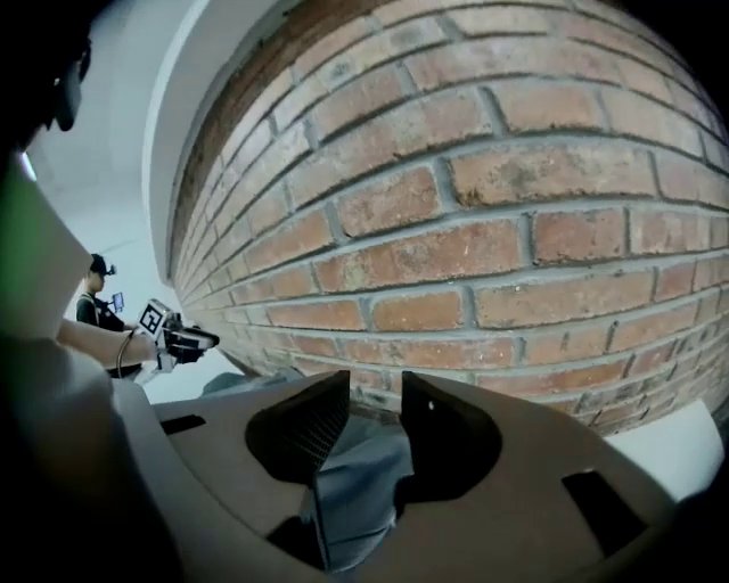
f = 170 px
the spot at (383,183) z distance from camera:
150 millimetres.
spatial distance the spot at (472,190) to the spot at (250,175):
321 millimetres.
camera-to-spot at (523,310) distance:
138 millimetres.
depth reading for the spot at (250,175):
216 millimetres.
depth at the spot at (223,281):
398 millimetres.
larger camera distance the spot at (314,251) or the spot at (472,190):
The spot at (314,251).
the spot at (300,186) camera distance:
187 millimetres.
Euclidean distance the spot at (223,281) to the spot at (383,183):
509 millimetres.
